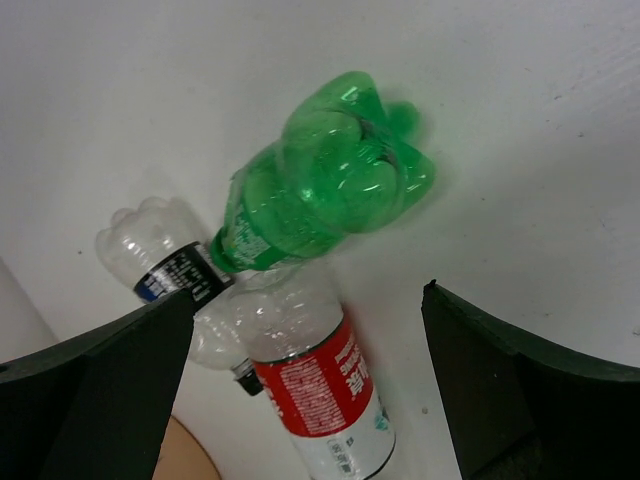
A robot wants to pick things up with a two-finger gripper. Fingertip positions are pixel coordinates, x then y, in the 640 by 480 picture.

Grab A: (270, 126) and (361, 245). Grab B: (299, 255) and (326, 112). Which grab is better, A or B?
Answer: A

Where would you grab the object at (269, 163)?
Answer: [[269, 117], [361, 258]]

